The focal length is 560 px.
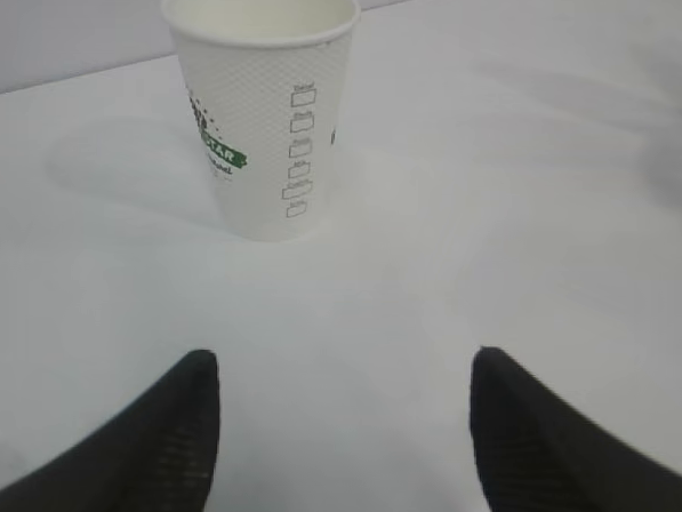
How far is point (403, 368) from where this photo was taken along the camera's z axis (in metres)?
0.248

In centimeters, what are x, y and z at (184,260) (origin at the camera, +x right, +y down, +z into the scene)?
(-8.1, 0.2, 29.2)

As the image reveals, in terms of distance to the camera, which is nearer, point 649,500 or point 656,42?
point 649,500

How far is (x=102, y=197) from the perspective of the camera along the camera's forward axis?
1.071ft

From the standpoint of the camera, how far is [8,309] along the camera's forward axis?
26.2 centimetres

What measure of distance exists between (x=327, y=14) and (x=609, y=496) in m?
0.248

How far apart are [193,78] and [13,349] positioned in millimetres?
141

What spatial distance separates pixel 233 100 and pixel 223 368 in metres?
0.115

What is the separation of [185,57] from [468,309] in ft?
0.568

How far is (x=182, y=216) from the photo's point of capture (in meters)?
0.317

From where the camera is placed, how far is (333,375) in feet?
0.800

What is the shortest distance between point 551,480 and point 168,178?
305mm

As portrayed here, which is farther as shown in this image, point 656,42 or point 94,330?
point 656,42

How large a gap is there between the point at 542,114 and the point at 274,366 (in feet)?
0.963

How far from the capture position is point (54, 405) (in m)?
0.227

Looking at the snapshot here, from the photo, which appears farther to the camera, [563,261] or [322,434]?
[563,261]

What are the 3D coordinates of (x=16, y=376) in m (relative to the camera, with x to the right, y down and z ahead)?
(-0.135, 0.050, 0.236)

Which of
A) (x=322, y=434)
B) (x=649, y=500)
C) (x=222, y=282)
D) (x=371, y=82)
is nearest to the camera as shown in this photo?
(x=649, y=500)

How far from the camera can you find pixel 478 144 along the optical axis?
0.388m

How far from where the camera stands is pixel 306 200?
11.56 inches

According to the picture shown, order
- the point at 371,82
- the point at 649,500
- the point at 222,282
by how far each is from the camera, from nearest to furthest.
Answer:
the point at 649,500, the point at 222,282, the point at 371,82

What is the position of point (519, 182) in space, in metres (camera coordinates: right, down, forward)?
(0.112, -0.047, 0.356)

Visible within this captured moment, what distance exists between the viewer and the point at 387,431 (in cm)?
22.6
